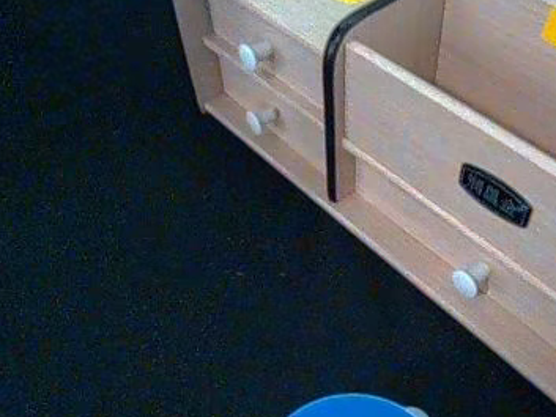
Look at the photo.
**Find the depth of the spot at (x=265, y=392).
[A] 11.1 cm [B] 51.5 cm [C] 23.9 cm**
C

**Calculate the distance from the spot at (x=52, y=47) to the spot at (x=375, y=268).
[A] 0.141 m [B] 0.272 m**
B

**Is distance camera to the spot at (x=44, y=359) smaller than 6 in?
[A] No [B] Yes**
A

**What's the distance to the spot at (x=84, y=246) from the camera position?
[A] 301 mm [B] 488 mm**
A

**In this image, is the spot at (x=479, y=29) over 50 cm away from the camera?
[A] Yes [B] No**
B

